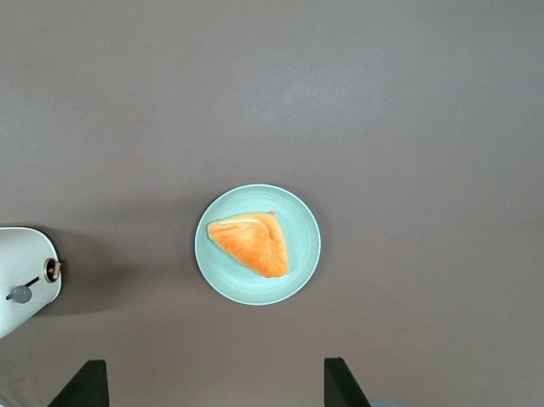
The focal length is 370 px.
Taken left-right from the claw, the slice @ <251, 238> is located 2 cm right.
Along the gripper's pointing direction, the slice @ <251, 238> lies ahead of the fingertips by 41 cm.
